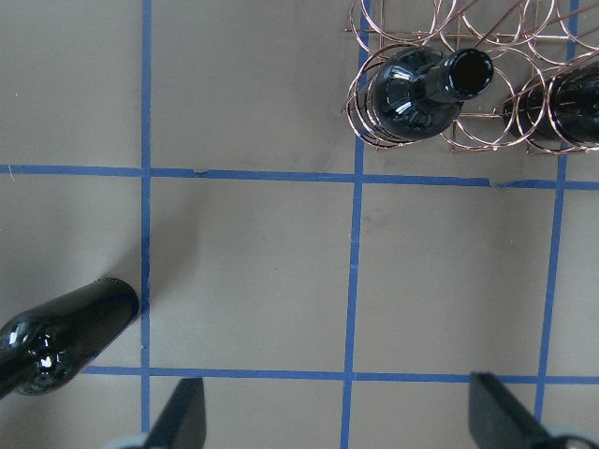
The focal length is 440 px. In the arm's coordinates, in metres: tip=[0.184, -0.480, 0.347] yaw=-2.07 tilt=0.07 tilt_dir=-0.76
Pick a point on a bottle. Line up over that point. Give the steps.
Bottle: at (51, 340)
Going straight down, the gripper lands at: (307, 261)
Gap right in the image ≈ -0.215 m
Gap up in the image ≈ -0.040 m
Image right, in the arm's axes = (cos(yaw), sin(yaw)) = (cos(-2.07), sin(-2.07)) = (-0.479, -0.878)
Image up, in the arm's axes = (-sin(yaw), cos(yaw)) = (0.878, -0.479)
Move = gap right * image right + gap up * image up = -0.215 * (-0.479, -0.878) + (-0.040) * (0.878, -0.479) = (0.068, 0.208) m
New position = tip + move = (0.184, -0.480) + (0.068, 0.208) = (0.252, -0.272) m
Length of the move = sqrt(0.068^2 + 0.208^2) = 0.219 m
Lined up already (within 0.02 m)? 0.219 >= 0.02, so no
